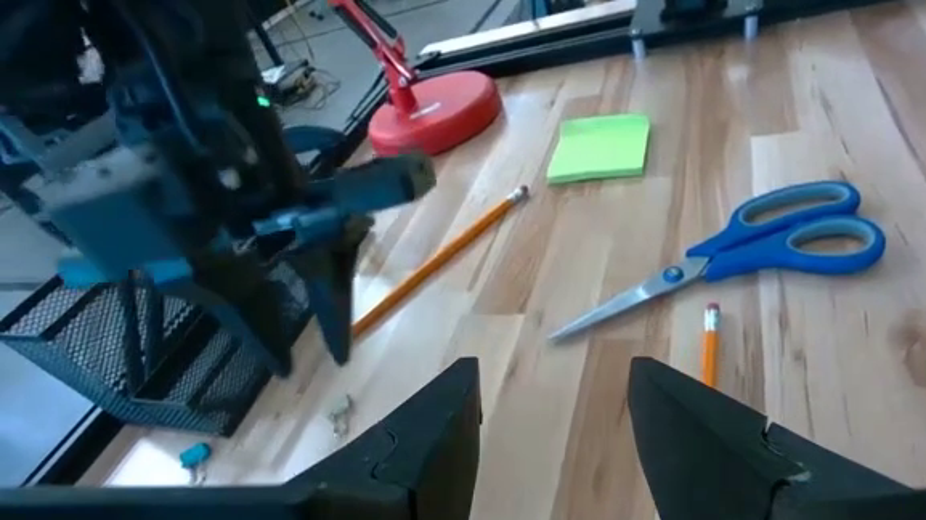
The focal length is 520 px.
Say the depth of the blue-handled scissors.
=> Approx. 28.8 cm.
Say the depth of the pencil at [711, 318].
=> Approx. 27.1 cm.
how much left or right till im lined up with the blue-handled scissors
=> Right by 12.2 cm.
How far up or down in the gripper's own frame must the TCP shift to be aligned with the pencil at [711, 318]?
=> Down by 4.9 cm.
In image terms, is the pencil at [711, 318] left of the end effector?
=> No.
